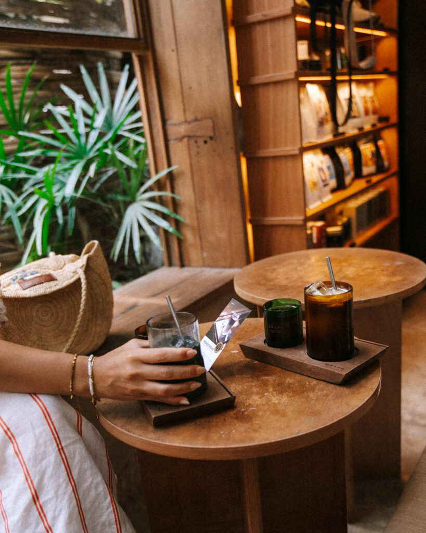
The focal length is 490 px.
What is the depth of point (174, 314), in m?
0.914
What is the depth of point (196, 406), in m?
0.903
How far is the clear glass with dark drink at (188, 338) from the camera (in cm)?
91.8
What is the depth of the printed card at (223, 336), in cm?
96.5
